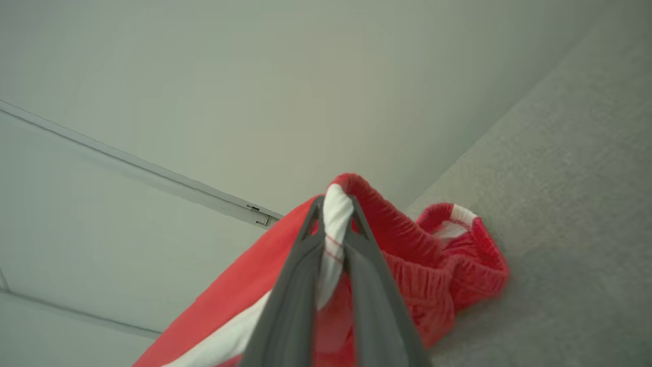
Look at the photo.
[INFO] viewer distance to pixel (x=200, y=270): 29 inches.
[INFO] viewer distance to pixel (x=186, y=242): 26 inches.
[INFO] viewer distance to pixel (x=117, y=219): 24 inches.
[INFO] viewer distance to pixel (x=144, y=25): 14 inches.
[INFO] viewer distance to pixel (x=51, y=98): 17 inches.
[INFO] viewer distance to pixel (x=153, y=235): 26 inches.
